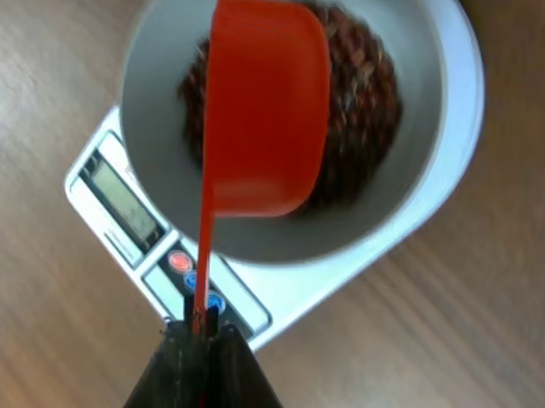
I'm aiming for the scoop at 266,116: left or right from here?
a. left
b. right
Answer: b.
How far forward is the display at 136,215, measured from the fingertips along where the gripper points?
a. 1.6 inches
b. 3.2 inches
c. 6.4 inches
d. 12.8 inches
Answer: c.
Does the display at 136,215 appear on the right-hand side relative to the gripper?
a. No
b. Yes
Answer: a.
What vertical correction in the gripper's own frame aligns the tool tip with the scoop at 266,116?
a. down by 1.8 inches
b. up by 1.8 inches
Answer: b.
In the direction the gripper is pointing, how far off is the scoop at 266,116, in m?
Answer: 0.011 meters
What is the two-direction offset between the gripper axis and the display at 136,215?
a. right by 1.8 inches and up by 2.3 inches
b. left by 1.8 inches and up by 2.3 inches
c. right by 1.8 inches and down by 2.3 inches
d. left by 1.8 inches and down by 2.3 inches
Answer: d.
